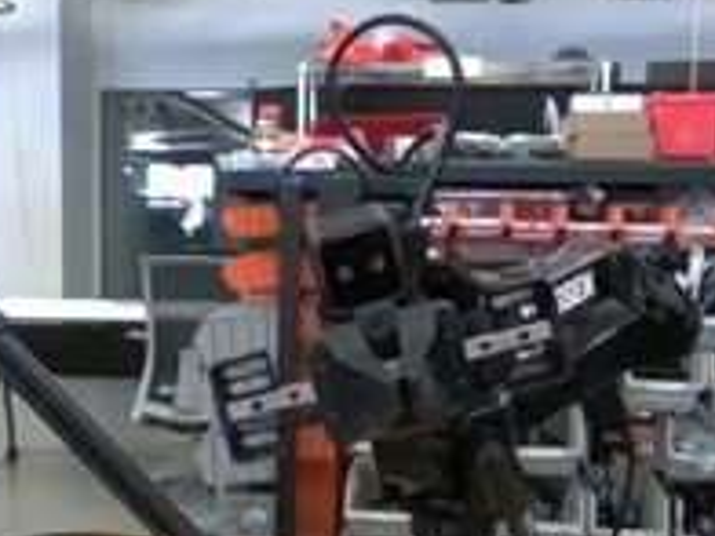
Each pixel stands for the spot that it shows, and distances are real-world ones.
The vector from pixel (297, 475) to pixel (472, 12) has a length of 109.2 inches.
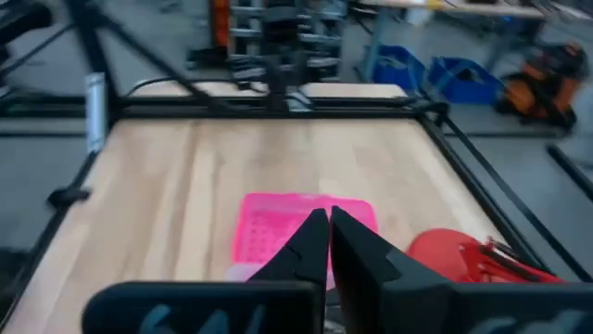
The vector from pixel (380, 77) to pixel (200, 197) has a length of 102.7 inches.
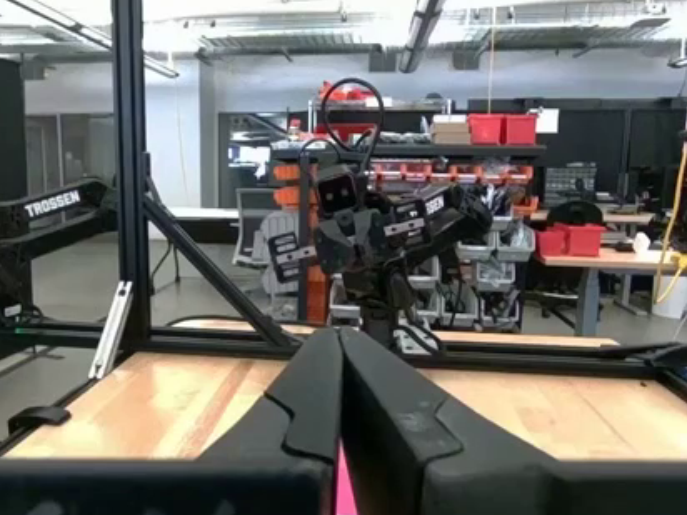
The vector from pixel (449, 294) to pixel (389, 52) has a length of 120.1 inches.
